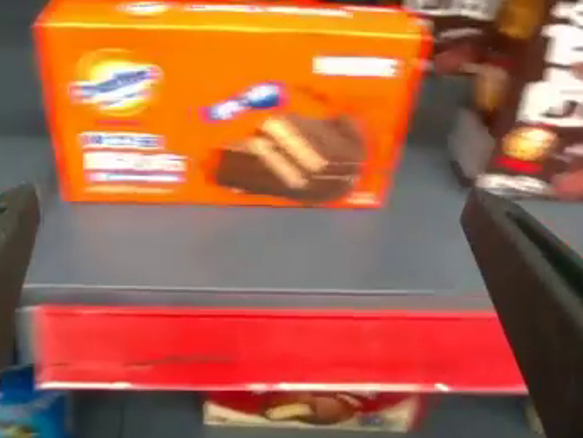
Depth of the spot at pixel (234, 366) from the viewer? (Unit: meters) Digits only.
0.253
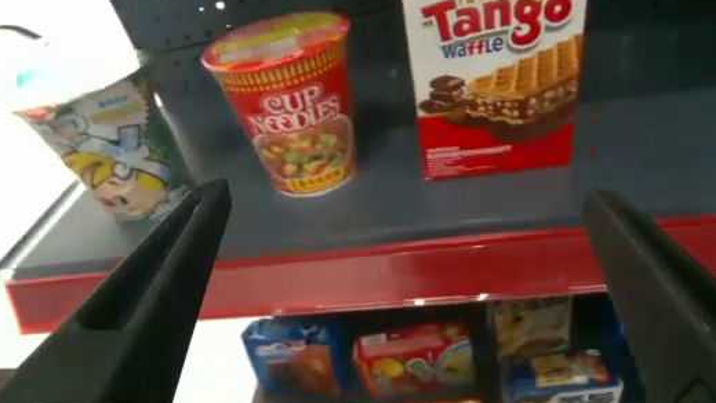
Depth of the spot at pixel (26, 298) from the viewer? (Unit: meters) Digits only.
0.317
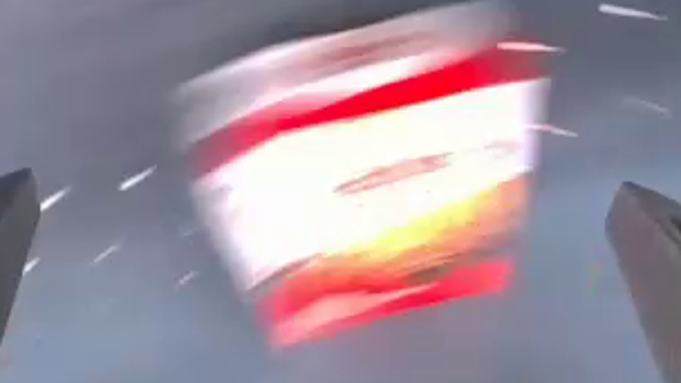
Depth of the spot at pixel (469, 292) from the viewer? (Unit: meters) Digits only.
0.368
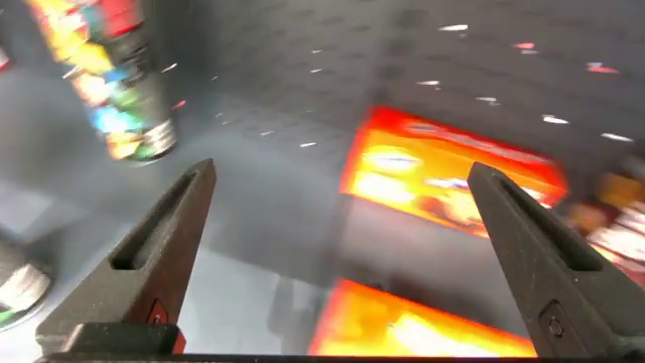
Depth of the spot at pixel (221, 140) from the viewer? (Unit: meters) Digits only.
0.419
